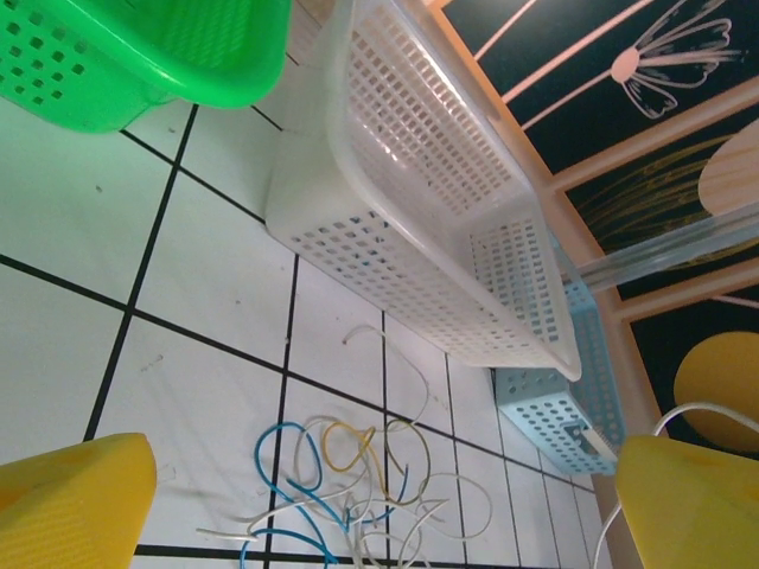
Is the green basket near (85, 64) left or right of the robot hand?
Left.
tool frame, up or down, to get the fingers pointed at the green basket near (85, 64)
Up.
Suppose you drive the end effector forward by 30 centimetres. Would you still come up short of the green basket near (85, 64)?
No.
